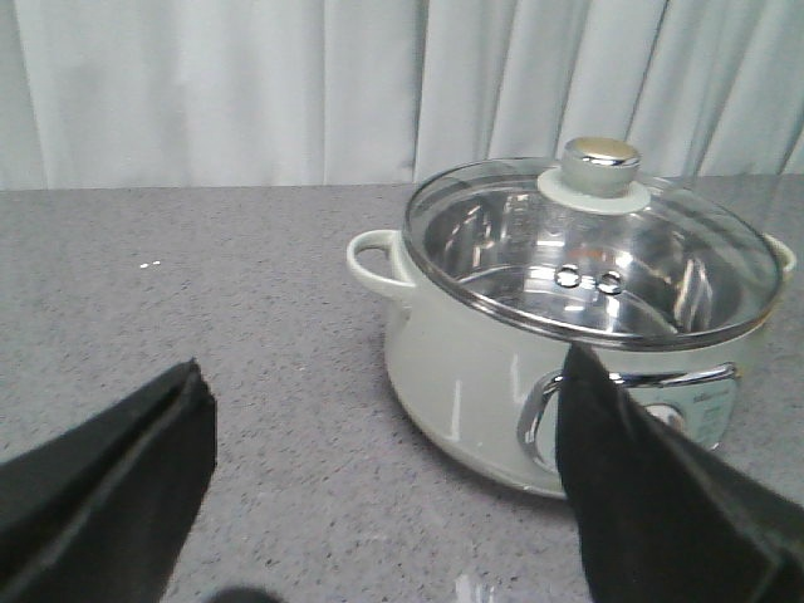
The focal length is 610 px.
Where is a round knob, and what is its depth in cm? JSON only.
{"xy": [598, 166], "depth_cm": 36.3}
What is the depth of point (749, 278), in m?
0.38
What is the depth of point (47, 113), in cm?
66.6
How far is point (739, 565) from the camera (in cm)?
6.8
